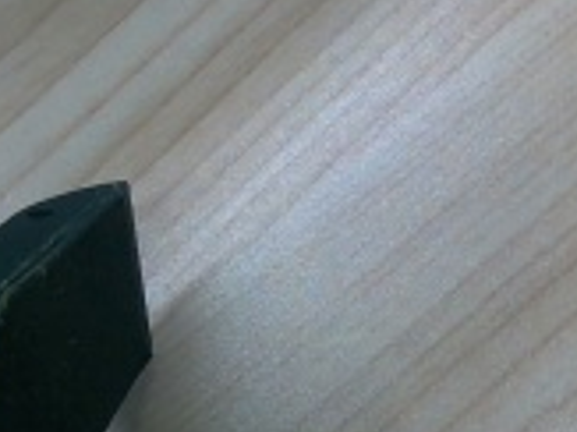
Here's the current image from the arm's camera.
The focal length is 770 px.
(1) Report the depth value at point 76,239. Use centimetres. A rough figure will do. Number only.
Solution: 9
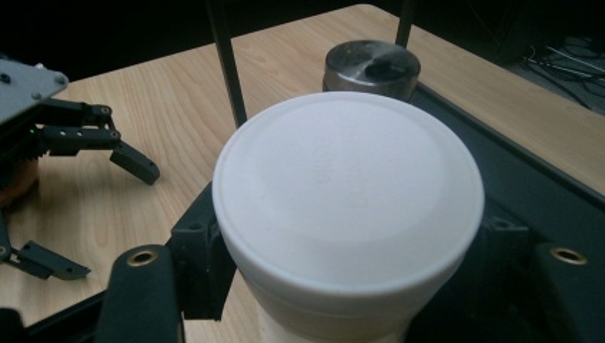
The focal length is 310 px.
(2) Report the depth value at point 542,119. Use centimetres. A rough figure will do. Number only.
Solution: 30
